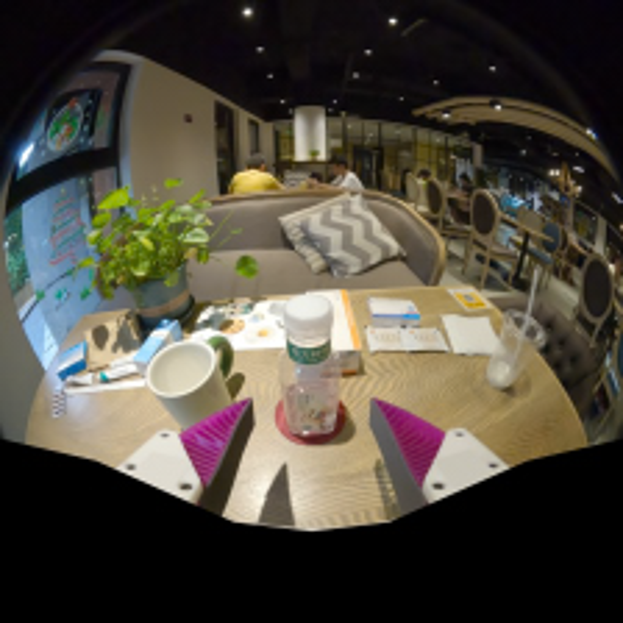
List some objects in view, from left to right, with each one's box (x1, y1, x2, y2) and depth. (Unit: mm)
1. green potted plant: [75, 186, 259, 328]; 327 mm
2. blue and white box: [134, 320, 184, 375]; 362 mm
3. white mug: [145, 337, 234, 428]; 264 mm
4. gray sofa: [189, 189, 445, 300]; 1314 mm
5. red round coaster: [275, 400, 345, 445]; 269 mm
6. clear plastic bottle: [278, 295, 342, 437]; 206 mm
7. gray zigzag pillow: [300, 200, 403, 278]; 1103 mm
8. blue and white box: [367, 298, 420, 328]; 429 mm
9. wooden chair: [406, 172, 420, 209]; 3208 mm
10. wooden chair: [426, 178, 470, 248]; 2284 mm
11. white napkin: [442, 314, 498, 356]; 399 mm
12. wooden chair: [462, 189, 520, 289]; 1721 mm

